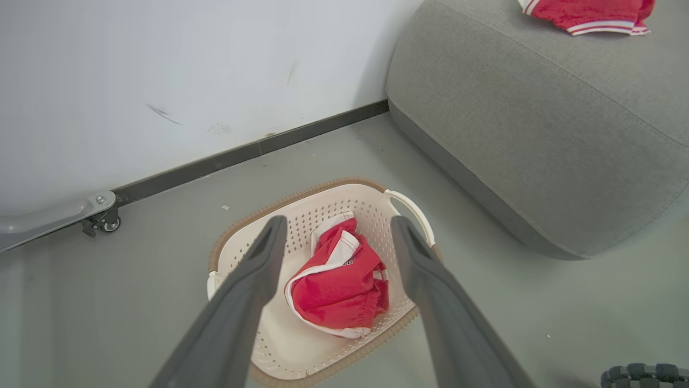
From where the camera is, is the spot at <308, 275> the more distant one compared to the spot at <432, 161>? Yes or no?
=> no
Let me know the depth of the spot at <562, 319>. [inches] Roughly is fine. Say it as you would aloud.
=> nineteen inches
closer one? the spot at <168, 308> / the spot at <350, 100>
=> the spot at <168, 308>
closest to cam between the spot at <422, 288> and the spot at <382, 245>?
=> the spot at <422, 288>
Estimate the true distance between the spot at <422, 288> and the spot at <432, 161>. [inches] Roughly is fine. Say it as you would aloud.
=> twenty-seven inches
